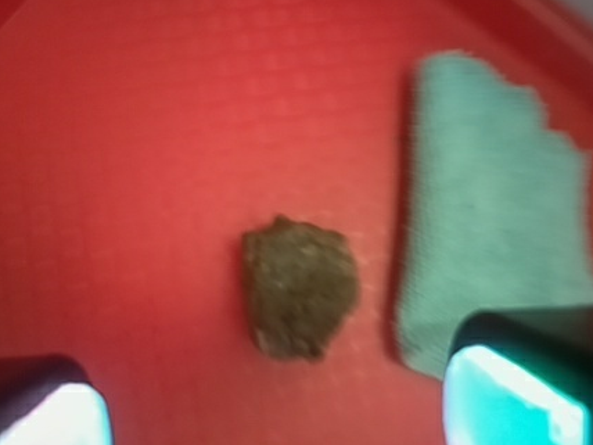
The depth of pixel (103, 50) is 12.8 centimeters.
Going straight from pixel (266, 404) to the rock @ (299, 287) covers 3.4 centimeters.
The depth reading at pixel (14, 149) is 12.1 centimeters.
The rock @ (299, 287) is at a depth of 12.3 centimeters.
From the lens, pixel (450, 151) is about 12.3 centimeters away.
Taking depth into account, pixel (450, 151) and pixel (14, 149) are 12.0 centimeters apart.
